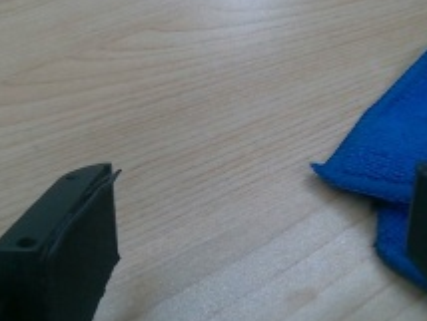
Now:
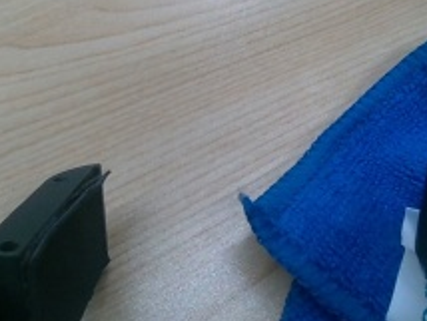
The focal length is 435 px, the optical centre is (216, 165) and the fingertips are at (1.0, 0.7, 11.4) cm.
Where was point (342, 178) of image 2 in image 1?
[387, 134]
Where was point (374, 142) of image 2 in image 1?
[409, 110]
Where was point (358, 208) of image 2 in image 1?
[406, 141]
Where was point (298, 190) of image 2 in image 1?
[357, 141]
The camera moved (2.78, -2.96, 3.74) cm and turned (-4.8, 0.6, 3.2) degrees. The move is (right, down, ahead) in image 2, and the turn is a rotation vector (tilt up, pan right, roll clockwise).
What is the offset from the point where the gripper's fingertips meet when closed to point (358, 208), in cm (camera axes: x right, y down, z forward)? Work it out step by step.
Same point in image 1: (406, 141)
Lens distortion: small
Corrected for the turn = (406, 141) rotated by (4.8, -0.6, -3.2) degrees = (400, 94)
Parallax in y = 94 - 208 = -114 px
Pixels from centre = 94 - 165 = -71 px
Depth = (focal length * move down - pixels from centre * move ahead) / parallax = (435 * (-2.96) - (-71) * 3.74) / (-114) = (-1287.6 - (-265.54)) / (-114) = -1022.06 / (-114) = 9.0 cm
Right of the camera = (x - centre x) * depth / focal length = (358 - 216) * 9.0 / 435 = 2.9 cm
Down from the camera = (y - centre y) * depth / focal length = (208 - 165) * 9.0 / 435 = 0.9 cm
From the fingertips = (right, down, depth) - fingertips = (2.9, 0.9, 9.0) - (1.0, 0.7, 11.4) = (1.9, 0.2, -2.4) cm
Between the fingers? yes
